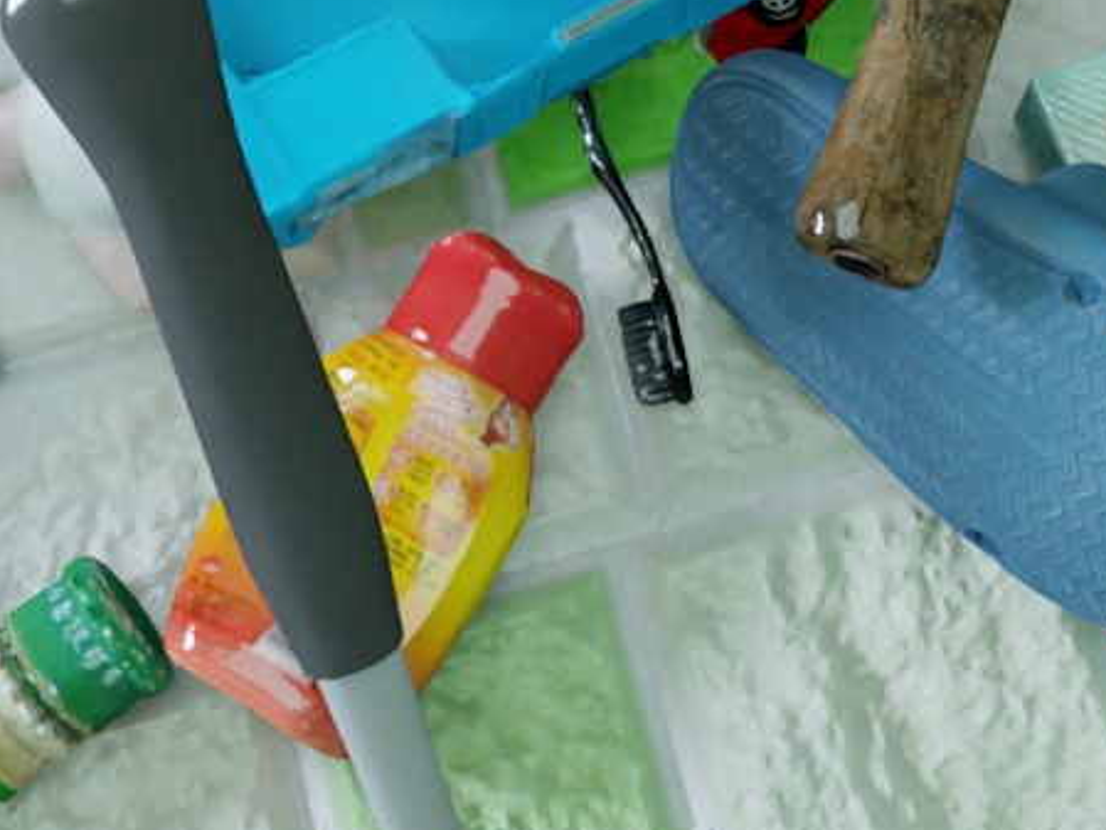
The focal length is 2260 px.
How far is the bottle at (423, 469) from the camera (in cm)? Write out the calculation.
Opposite edges: (530, 267), (248, 708)
Real size ≈ 13.6 cm
Apparent size = √((530 - 248)² + (708 - 267)²) = 523 px
Depth = focal length · real size / apparent size = 2260 · 13.6 / 523 = 58.8 cm
